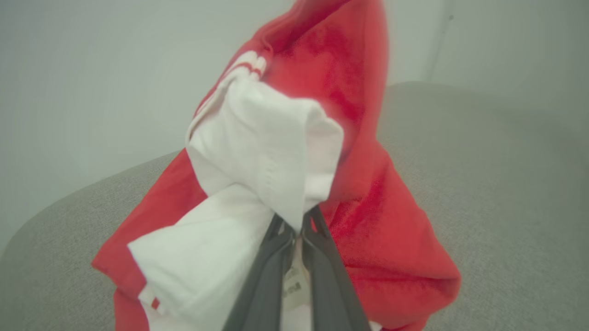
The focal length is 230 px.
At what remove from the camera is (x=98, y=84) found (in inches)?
13.64

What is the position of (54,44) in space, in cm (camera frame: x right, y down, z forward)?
(-32.3, -18.8, 29.0)

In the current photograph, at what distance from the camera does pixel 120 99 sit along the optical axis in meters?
0.375

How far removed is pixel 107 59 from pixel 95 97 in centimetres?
6.2

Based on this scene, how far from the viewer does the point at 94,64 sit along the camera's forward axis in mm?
330

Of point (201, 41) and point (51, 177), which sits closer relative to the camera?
point (51, 177)

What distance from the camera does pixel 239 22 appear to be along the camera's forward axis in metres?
0.434

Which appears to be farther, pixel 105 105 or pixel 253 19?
pixel 253 19

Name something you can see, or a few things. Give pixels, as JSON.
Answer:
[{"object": "seat", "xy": [496, 183]}]

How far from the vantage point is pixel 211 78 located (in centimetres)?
45.8

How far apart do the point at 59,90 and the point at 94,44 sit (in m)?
0.084

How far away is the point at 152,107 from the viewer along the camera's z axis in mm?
416

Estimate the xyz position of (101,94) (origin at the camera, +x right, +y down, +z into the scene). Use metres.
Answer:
(-0.306, -0.142, 0.356)

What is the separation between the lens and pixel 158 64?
38.6 cm

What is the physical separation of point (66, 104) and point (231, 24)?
0.307 metres

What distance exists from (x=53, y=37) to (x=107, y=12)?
0.258 feet

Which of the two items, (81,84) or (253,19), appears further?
(253,19)

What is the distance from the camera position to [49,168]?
34.2 cm
